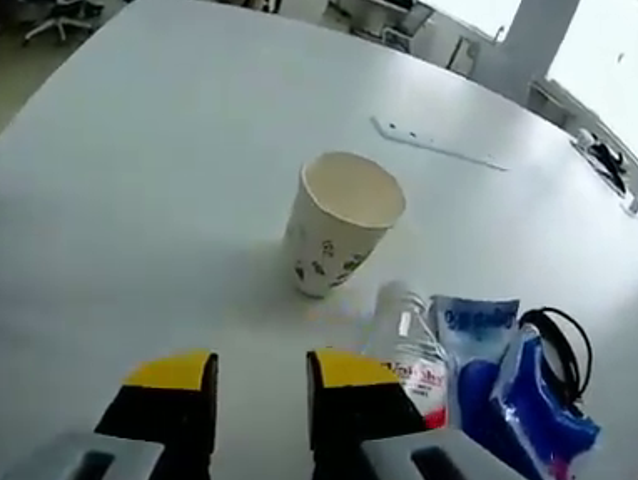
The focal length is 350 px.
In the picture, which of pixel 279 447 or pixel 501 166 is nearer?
pixel 279 447

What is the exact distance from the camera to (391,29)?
109.62 inches

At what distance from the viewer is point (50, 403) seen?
0.424ft

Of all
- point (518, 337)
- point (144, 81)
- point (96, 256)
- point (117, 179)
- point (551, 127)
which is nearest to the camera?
point (96, 256)

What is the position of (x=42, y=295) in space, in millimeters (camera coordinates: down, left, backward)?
(39, 163, -162)

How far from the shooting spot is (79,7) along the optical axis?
1859 mm

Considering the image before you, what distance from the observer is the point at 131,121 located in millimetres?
300

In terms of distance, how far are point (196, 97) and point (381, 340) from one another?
33.5 centimetres

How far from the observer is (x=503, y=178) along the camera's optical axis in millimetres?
537

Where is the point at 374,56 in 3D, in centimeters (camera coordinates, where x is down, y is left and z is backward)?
(-45.3, -15.5, -79.5)

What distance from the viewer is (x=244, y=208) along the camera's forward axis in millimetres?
277

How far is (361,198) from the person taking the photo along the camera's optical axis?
0.236 meters

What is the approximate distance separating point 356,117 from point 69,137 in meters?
0.366

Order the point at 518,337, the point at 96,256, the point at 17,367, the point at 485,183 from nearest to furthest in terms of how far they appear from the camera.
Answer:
the point at 17,367 → the point at 96,256 → the point at 518,337 → the point at 485,183

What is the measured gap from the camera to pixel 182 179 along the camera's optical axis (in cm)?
27.3

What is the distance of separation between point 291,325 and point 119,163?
194 mm

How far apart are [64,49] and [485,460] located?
2.810 metres

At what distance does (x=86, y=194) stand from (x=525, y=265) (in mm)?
461

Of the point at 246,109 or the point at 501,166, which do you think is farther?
the point at 501,166

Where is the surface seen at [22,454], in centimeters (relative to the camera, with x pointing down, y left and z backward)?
(11.6, 13.8, -10.4)

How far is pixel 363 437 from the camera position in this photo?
0.070 meters

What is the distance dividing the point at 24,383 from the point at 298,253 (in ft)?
0.593

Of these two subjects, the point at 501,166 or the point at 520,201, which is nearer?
the point at 520,201
